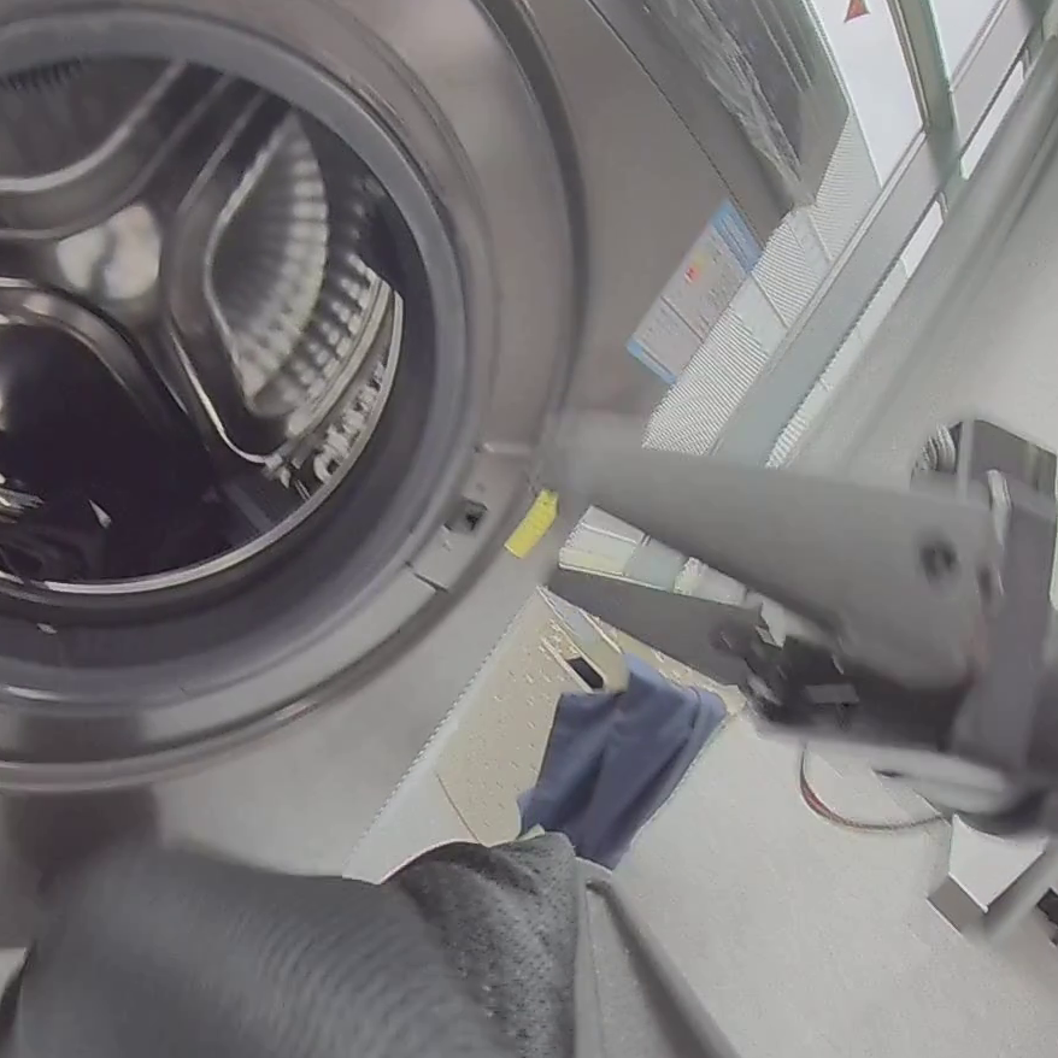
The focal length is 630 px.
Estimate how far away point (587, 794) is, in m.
0.65
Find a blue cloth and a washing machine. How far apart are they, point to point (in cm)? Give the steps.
Blue cloth: at (619, 752), depth ≈ 63.4 cm
Washing machine: at (322, 13), depth ≈ 18.0 cm
Difference in the image plane ≈ 45.1 cm
Depth difference = 63.4 − 18.0 = 45.4 cm
Total distance = √(difference in the image plane² + depth difference²) = √(45.1² + 45.4²) = 64.0 cm
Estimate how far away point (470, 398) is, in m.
0.33
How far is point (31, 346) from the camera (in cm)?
40.0
